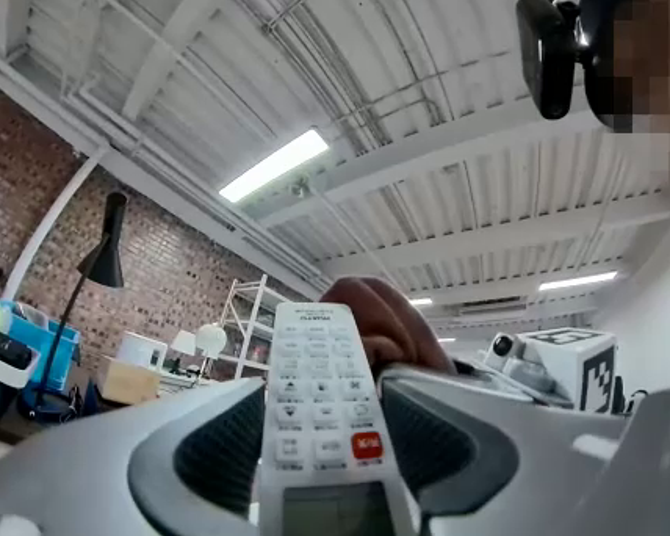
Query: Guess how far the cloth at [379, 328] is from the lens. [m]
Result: 0.137 metres
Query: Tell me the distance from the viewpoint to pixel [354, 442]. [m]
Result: 0.073 metres
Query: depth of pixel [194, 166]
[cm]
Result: 245.1 centimetres
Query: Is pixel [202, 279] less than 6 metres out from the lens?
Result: yes
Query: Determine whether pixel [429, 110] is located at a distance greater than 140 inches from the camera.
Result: no
